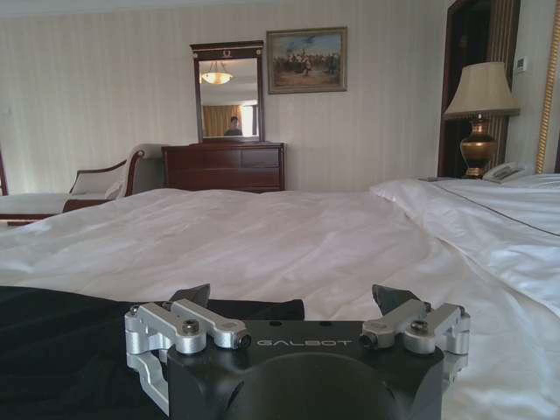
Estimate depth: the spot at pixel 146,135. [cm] Approximately 374.3 centimetres.
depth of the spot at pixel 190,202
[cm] Roughly 134.5 centimetres.
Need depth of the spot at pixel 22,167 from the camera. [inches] It's roughly 154.2 inches from the lens.
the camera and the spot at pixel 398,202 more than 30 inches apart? Yes
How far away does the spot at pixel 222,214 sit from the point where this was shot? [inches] Maybe 43.2 inches.
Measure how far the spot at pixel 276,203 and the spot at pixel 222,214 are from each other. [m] Approximately 0.253 metres.
